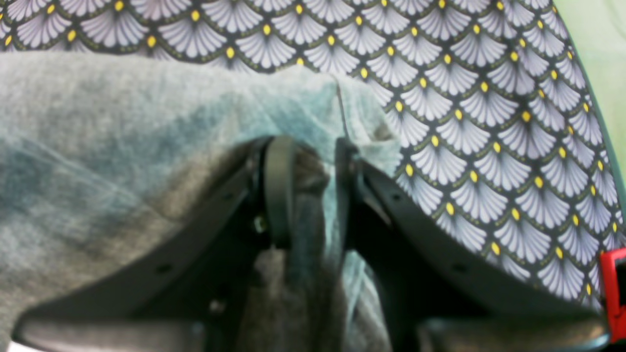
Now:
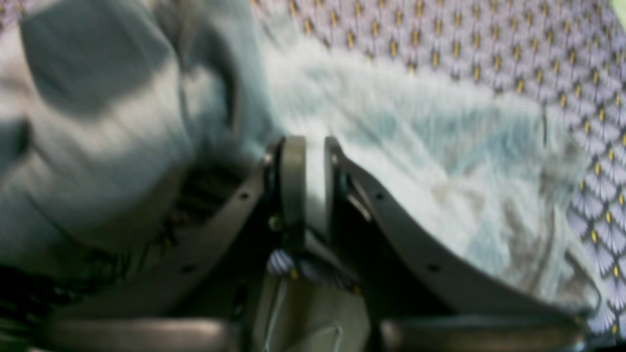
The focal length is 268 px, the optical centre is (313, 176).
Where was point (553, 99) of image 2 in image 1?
[379, 48]
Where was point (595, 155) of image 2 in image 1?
[430, 124]
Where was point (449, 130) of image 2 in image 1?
[162, 148]
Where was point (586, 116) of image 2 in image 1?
[420, 68]
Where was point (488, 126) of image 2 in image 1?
[231, 127]
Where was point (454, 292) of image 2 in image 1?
on the gripper
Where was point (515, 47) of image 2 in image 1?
out of view
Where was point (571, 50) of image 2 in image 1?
out of view
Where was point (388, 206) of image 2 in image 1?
on the gripper
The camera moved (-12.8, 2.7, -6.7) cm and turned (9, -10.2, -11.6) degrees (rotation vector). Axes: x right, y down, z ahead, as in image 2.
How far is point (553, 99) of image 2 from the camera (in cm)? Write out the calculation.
In image 1: (379, 48)
Lens distortion: small
With the camera's turn undone = (379, 48) rotated by (-9, 10.2, 11.6) degrees = (448, 110)
Disparity in x = 448 - 553 = -105 px
Pixels from centre = 448 - 313 = 135 px
Depth = (focal length * move right - pixels from centre * move ahead) / disparity = (268 * (-12.8) - 135 * (-6.7)) / (-105) = (-3430.4 - (-904.5)) / (-105) = -2525.9 / (-105) = 24.1 cm
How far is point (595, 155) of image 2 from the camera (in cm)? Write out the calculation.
In image 1: (430, 124)
Lens distortion: small
With the camera's turn undone = (430, 124) rotated by (-9, 10.2, 11.6) degrees = (495, 195)
Disparity in x = 495 - 595 = -100 px
Pixels from centre = 495 - 313 = 182 px
Depth = (focal length * move right - pixels from centre * move ahead) / disparity = (268 * (-12.8) - 182 * (-6.7)) / (-100) = (-3430.4 - (-1219.4)) / (-100) = -2211 / (-100) = 22.1 cm
